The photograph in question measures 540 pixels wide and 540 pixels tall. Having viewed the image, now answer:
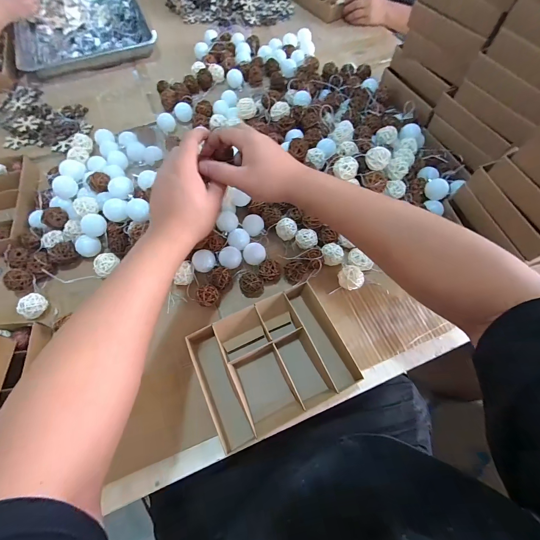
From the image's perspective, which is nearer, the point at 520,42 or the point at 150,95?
the point at 520,42

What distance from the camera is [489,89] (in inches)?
18.06

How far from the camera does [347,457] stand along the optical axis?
383 millimetres

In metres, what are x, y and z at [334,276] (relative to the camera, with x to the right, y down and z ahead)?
(0.111, 0.011, 0.481)

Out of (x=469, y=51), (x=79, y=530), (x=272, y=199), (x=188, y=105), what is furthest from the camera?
(x=188, y=105)

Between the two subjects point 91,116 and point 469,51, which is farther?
point 91,116

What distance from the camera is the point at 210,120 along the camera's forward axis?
61.2cm

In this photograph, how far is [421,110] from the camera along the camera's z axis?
1.934 feet

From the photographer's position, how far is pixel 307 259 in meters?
0.474

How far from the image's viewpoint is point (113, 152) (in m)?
0.579

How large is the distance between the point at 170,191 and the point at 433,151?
557mm

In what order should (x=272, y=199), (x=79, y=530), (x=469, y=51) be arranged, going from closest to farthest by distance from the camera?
(x=79, y=530), (x=272, y=199), (x=469, y=51)

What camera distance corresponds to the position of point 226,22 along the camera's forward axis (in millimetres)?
824

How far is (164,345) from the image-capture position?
1.451ft

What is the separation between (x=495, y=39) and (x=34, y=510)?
743mm

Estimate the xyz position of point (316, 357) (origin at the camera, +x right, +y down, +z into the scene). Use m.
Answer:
(0.068, 0.128, 0.405)

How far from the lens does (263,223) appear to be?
1.684ft

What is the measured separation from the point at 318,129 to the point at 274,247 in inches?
10.41

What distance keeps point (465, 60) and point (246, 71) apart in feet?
1.507

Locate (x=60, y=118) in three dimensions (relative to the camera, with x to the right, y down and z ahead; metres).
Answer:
(-0.471, -0.340, 0.629)

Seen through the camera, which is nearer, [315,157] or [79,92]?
[315,157]

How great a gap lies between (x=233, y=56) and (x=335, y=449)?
2.938ft

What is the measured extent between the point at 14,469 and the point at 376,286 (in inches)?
18.81
